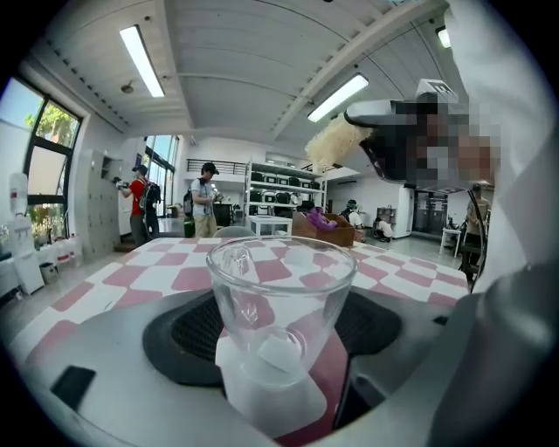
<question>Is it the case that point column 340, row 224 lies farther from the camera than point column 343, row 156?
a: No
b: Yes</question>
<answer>b</answer>
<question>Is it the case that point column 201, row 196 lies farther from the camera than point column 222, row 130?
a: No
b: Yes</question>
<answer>a</answer>
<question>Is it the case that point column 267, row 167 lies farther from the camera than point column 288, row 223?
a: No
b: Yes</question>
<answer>b</answer>
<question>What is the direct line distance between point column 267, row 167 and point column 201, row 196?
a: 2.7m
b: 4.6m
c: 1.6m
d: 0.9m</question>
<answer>c</answer>
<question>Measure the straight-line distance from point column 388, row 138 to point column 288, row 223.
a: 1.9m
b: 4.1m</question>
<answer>a</answer>
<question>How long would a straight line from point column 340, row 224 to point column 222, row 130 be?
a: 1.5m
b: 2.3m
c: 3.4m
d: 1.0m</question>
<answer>c</answer>
